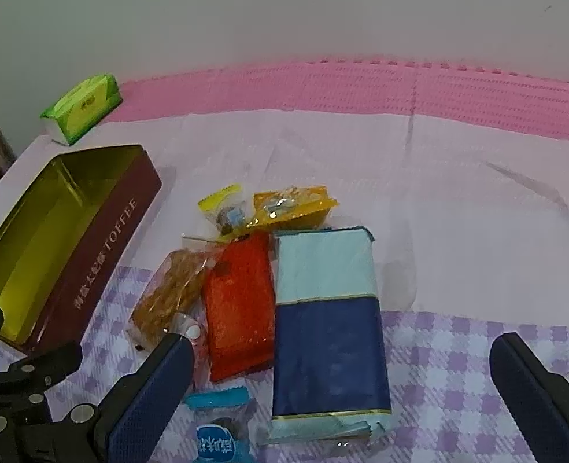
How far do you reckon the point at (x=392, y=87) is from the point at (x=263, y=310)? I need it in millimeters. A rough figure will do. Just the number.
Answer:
337
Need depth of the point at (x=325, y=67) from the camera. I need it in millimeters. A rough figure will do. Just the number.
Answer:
479
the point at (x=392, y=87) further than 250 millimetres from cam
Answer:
Yes.
